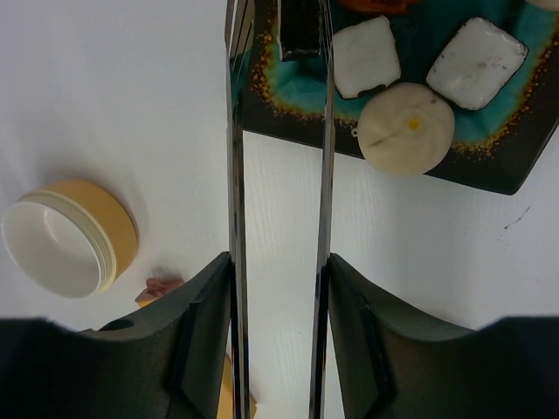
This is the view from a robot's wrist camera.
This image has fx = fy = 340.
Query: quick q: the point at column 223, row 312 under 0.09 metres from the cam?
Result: no
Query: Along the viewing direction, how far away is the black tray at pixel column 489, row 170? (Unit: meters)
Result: 0.225 metres
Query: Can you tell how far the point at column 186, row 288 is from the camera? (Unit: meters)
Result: 0.100 metres
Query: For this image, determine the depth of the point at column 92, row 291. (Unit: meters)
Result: 0.330 metres
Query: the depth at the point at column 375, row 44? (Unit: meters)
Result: 0.198 metres
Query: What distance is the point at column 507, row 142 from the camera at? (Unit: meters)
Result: 0.218 metres
